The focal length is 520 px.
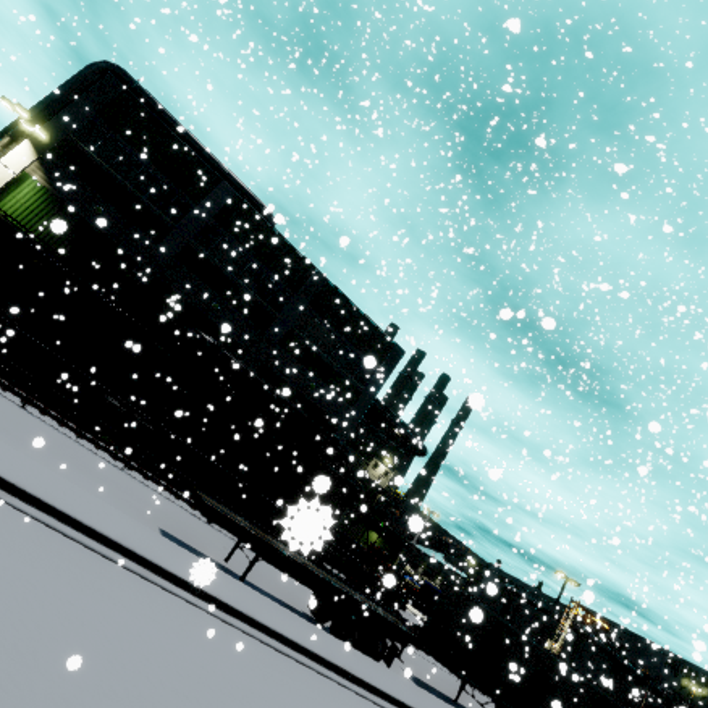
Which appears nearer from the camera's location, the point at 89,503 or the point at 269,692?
the point at 269,692

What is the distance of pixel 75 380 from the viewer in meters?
24.4

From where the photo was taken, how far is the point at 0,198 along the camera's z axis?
89.3 ft

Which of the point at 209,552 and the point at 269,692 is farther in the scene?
the point at 209,552

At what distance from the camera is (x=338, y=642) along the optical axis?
17243 mm

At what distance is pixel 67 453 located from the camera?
1904cm

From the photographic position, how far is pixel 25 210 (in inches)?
1090

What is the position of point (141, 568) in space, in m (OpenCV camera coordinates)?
(-4.53, 4.55, 12.17)

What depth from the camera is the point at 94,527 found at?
1182cm

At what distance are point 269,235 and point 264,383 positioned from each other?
31.1ft

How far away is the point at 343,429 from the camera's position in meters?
35.9

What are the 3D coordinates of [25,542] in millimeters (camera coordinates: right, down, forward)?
(-5552, 3135, 9725)

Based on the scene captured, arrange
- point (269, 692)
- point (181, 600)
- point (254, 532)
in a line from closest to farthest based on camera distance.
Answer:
1. point (269, 692)
2. point (181, 600)
3. point (254, 532)

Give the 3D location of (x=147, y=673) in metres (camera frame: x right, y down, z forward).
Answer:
(-2.91, 4.53, 8.21)

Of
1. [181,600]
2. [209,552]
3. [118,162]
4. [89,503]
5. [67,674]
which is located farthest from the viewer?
[118,162]

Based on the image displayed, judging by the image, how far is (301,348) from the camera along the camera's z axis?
34.6 meters

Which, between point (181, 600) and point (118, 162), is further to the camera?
point (118, 162)

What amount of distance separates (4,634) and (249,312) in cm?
2690

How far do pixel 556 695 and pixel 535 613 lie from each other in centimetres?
5508

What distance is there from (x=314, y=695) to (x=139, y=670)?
210 inches

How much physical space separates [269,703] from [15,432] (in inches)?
483

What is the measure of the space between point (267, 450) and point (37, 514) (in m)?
23.2

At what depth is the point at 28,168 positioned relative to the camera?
2763cm
